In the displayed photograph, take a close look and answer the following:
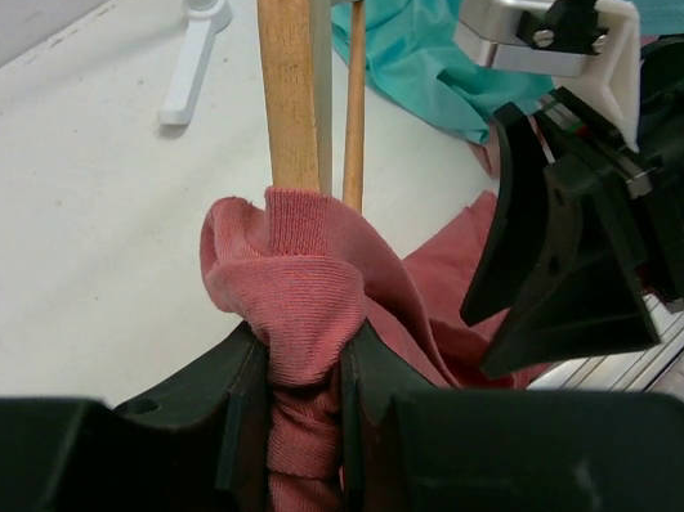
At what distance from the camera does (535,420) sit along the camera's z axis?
0.034 meters

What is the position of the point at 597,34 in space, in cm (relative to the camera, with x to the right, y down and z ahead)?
(8.2, -7.1, 16.2)

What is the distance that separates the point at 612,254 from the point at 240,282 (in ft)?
0.485

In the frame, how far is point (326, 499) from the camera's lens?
0.114m

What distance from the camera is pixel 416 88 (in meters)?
0.557

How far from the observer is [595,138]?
190 mm

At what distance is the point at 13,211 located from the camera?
0.551 m

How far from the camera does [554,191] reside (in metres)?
0.192

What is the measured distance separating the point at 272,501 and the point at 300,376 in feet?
0.099

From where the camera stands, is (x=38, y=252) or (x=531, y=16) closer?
(x=531, y=16)

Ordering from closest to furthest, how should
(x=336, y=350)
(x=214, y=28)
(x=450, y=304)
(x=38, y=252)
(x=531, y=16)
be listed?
(x=336, y=350) < (x=531, y=16) < (x=450, y=304) < (x=38, y=252) < (x=214, y=28)

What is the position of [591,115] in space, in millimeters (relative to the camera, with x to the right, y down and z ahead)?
(94, -53, 190)

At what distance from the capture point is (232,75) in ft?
1.994

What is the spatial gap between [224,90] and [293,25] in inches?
20.76

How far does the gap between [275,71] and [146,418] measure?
8.0 cm

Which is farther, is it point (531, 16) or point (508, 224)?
point (508, 224)

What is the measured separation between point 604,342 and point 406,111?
0.398 metres

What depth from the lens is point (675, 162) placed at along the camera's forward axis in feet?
0.599

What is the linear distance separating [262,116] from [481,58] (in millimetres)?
445

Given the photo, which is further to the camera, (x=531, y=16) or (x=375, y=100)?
(x=375, y=100)

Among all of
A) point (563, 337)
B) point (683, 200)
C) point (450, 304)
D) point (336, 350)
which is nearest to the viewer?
point (336, 350)

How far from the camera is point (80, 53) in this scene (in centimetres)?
63.9

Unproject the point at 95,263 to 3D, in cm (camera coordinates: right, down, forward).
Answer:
(-25.9, 0.7, 51.9)
